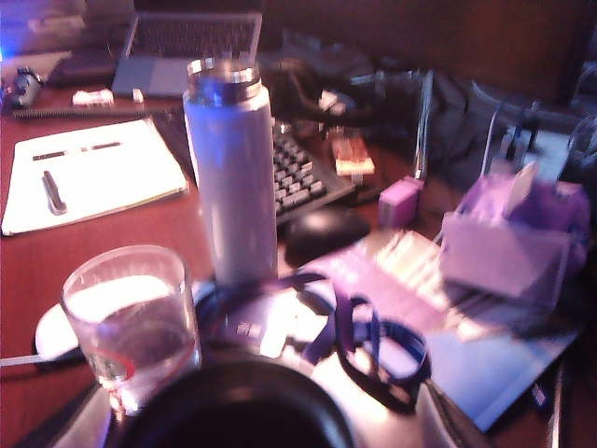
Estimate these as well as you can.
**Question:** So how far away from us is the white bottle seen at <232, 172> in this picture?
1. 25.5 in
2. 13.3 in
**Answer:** 2.

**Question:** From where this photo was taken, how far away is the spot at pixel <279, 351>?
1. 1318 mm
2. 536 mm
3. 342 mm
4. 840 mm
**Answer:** 3.

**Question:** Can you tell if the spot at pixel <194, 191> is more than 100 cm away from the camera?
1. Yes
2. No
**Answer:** 2.

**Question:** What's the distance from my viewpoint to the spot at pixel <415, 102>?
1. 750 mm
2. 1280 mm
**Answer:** 1.

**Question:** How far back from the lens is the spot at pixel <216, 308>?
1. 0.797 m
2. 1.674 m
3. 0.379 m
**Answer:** 3.

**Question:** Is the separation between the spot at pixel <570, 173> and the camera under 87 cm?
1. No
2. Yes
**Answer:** 2.

